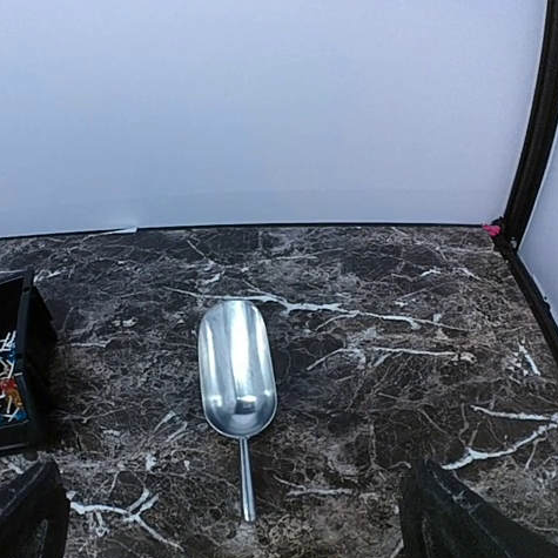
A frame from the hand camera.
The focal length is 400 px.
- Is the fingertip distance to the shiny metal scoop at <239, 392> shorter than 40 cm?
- Yes
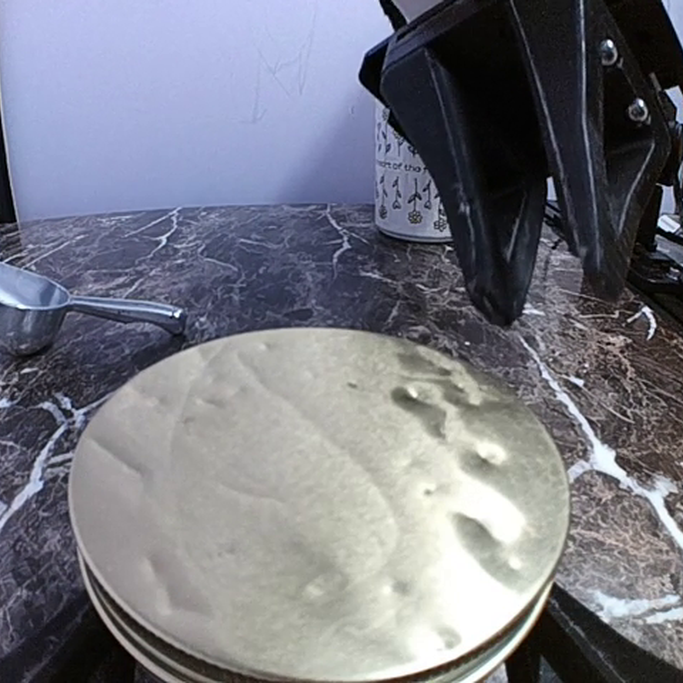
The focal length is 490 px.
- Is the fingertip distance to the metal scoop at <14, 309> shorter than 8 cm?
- No
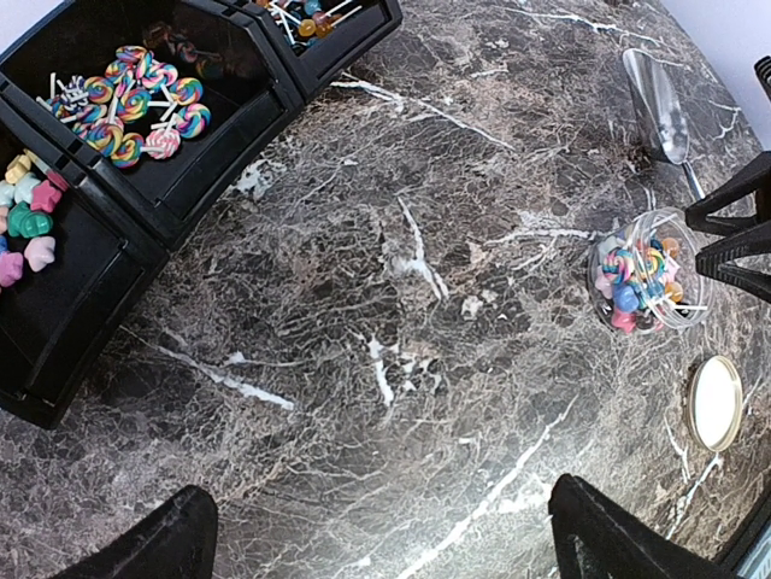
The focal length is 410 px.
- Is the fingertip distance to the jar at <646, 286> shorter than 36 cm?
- Yes
